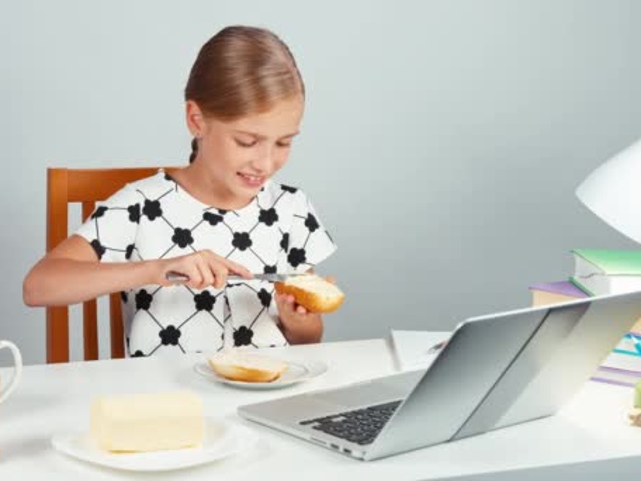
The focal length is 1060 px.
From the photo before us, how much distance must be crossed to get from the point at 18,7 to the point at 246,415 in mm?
1469

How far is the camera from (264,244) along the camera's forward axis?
1902 mm

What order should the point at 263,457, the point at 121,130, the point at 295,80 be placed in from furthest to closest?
the point at 121,130 > the point at 295,80 > the point at 263,457

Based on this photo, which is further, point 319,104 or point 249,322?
point 319,104

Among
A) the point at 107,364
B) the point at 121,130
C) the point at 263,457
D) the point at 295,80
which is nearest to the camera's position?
the point at 263,457

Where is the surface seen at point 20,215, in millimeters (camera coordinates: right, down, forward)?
(-677, -55, 2387)

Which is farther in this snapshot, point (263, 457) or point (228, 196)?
point (228, 196)

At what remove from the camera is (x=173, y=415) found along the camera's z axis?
3.33ft

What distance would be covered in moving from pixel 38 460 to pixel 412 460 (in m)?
0.36

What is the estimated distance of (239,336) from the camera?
183 cm

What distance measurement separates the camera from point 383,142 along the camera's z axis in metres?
2.64

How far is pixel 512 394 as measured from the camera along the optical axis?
3.59 ft

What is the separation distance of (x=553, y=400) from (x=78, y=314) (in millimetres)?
1526

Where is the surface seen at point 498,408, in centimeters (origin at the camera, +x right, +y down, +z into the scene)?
(18, 17, 110)

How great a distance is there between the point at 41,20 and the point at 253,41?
79 centimetres

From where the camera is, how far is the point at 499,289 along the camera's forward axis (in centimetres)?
280

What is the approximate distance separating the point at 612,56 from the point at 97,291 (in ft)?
5.66

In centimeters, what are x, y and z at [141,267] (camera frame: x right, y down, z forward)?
(-26, 4, 155)

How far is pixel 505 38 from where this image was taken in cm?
271

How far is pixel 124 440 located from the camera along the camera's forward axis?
1003mm

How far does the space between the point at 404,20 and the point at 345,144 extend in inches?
13.5

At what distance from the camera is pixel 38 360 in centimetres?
247
